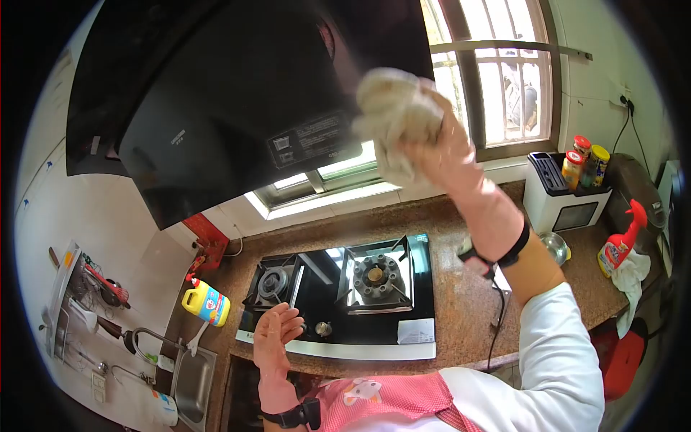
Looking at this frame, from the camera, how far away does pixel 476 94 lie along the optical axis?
47.2 cm

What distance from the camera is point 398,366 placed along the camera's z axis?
0.479m

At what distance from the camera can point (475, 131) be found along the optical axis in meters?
0.548

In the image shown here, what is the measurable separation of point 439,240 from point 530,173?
0.388 meters

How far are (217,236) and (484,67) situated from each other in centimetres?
140.3

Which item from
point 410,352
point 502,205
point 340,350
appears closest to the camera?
point 502,205

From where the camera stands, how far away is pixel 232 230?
99.2cm

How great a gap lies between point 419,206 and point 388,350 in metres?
0.474

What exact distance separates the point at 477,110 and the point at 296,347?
3.019ft

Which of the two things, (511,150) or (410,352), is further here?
(511,150)

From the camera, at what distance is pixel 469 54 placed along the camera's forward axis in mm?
387

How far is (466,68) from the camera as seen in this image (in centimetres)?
42.0

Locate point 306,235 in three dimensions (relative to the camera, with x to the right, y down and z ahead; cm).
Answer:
(-18.6, 4.4, 90.4)

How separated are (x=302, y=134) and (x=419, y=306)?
0.509 meters

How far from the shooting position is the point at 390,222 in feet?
2.563

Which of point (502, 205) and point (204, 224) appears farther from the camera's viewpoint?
point (204, 224)

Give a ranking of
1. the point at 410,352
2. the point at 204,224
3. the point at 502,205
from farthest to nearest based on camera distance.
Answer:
the point at 204,224
the point at 410,352
the point at 502,205

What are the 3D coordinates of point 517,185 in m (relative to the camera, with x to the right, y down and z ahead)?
(0.590, -0.140, 0.604)

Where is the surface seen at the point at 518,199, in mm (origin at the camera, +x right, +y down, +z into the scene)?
(609, -93, 629)

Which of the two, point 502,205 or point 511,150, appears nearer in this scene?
point 502,205

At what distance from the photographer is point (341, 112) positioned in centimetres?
24.4

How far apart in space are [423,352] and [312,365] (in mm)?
329

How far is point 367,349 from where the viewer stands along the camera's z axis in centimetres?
52.3
